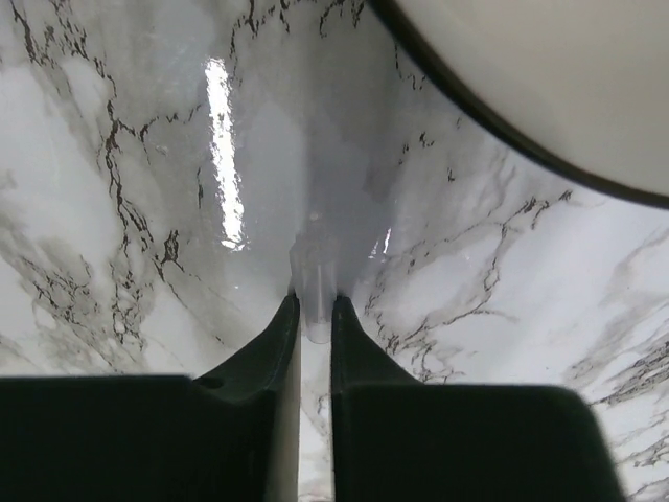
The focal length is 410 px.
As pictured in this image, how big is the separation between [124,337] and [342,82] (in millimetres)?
134

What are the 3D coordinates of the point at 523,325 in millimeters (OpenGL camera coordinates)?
(72, -27, -158)

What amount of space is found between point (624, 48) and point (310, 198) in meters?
0.084

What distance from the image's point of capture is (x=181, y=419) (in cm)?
4.2

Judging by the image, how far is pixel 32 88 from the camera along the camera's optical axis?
10.0cm

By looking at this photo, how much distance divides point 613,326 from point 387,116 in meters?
0.126

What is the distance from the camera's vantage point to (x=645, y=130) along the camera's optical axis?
0.104 metres

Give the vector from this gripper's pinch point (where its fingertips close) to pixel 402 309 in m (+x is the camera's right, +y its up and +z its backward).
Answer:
(0.031, -0.001, -0.003)

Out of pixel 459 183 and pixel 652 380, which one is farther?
pixel 652 380

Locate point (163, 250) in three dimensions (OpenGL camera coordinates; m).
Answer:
(-0.057, 0.002, -0.134)

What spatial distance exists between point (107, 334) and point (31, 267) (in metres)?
0.039

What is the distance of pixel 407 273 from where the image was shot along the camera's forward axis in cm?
14.0

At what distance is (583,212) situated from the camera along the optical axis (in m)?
0.122

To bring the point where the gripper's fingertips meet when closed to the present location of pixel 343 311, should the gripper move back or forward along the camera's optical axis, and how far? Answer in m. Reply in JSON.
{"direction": "back", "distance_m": 0.023}

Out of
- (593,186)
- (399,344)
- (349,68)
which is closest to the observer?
(349,68)

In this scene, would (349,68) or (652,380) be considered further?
(652,380)

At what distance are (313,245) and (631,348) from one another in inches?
5.53

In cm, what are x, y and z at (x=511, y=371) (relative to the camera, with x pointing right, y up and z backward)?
(7.7, -5.1, -17.9)

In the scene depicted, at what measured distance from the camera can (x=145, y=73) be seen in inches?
3.81

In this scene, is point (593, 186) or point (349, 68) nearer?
point (349, 68)

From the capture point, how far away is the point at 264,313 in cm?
15.4

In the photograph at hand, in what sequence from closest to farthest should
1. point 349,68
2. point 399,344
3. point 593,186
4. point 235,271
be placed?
point 349,68 < point 593,186 < point 235,271 < point 399,344

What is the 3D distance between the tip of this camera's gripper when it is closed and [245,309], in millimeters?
28

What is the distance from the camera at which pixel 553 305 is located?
0.150 meters

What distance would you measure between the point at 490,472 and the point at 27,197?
142 millimetres

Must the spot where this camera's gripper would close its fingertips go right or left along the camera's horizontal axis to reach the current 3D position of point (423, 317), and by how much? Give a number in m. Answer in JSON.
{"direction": "right", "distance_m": 0.039}

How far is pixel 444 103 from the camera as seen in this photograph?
0.101 m
